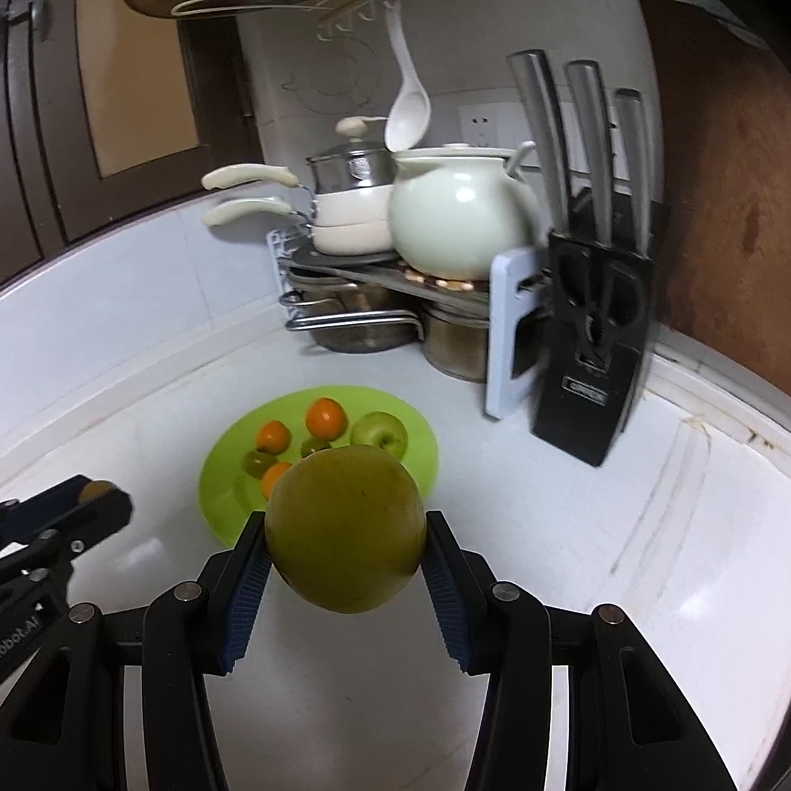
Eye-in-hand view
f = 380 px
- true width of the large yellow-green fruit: 0.05 m
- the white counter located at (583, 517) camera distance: 0.26 m
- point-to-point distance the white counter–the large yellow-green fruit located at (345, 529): 0.26 m
